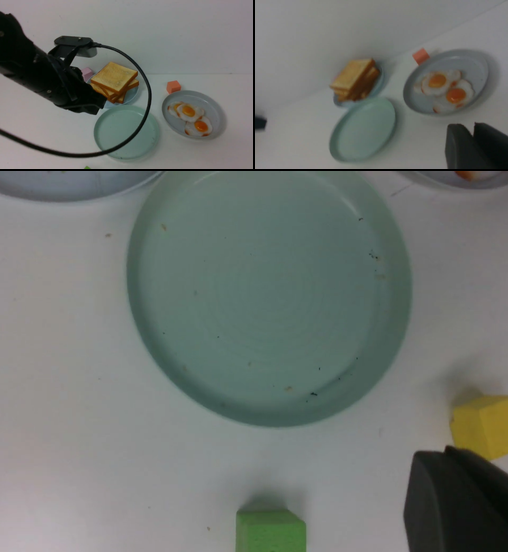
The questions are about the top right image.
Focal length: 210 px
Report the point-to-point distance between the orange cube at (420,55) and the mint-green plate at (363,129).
0.232 metres

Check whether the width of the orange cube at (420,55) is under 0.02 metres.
Nope

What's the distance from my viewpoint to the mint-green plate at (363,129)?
0.523 metres

